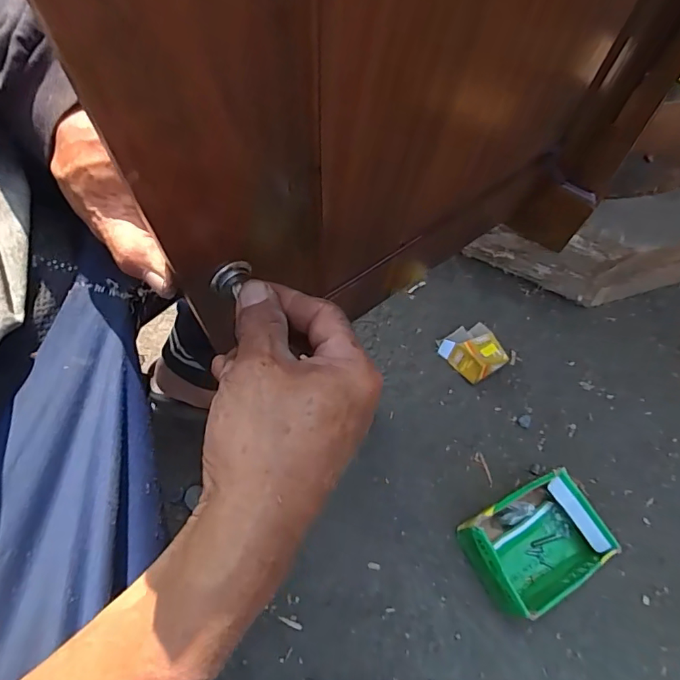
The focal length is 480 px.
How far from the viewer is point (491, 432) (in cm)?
61.3

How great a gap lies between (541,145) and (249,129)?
0.30 m

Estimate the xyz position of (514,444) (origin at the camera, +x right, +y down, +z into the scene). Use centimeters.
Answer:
(22.0, 13.2, 60.9)

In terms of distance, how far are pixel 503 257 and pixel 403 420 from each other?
271mm

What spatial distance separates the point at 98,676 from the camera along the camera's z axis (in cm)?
17.1

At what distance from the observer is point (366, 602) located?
0.53m

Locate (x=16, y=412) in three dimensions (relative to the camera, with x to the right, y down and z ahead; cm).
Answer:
(-18.4, 4.1, 27.3)

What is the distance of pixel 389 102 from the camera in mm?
257

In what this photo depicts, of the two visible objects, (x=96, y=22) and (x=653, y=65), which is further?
(x=653, y=65)

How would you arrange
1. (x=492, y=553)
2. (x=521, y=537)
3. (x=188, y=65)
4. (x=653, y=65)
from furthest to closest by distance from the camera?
1. (x=521, y=537)
2. (x=492, y=553)
3. (x=653, y=65)
4. (x=188, y=65)

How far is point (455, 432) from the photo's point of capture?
2.003ft

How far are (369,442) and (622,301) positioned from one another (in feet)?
1.42

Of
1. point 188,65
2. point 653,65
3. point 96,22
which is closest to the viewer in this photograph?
point 96,22

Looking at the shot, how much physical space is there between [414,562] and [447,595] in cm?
4.8

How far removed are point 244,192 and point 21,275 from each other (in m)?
0.17

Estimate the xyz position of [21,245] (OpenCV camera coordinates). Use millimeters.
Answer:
(-193, -57, 292)

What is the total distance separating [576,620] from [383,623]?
0.695 feet

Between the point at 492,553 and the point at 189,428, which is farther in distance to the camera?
the point at 189,428

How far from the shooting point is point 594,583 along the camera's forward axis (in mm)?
545

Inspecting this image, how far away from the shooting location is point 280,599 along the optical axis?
528mm

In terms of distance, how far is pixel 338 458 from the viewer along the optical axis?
19.6 centimetres

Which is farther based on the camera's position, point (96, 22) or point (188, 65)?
point (188, 65)

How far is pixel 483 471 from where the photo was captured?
0.59m
